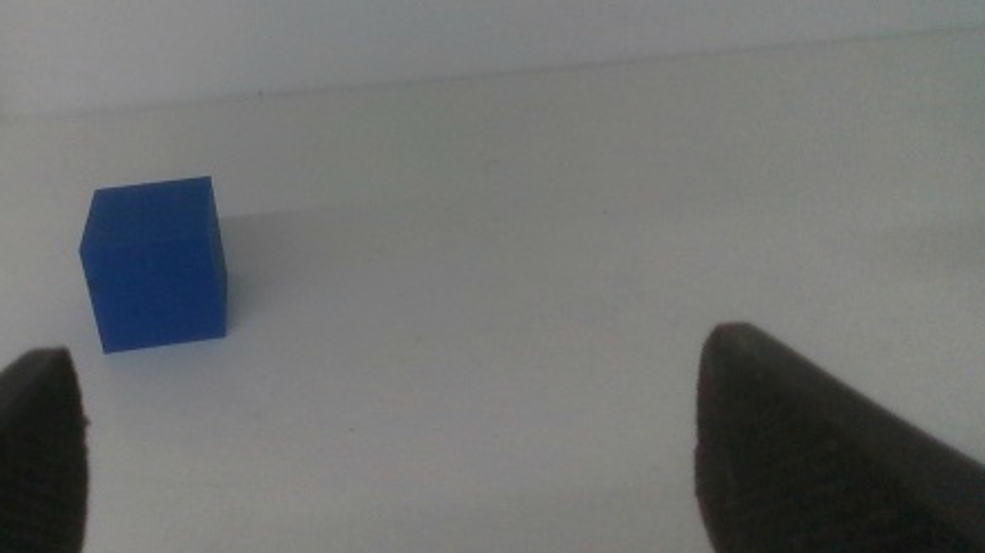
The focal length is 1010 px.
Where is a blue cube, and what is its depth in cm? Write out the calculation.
Pixel: (152, 250)
Opposite edges: (143, 186), (164, 345)
Span in pixels = √((164 - 143)² + (345 - 186)²) = 160 px
Real span ≈ 6.8 cm
Distance = focal length · real span / span in pixels = 1010 · 6.8 / 160 = 42.9 cm
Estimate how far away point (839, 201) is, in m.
0.477
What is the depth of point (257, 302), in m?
0.444
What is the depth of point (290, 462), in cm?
35.3
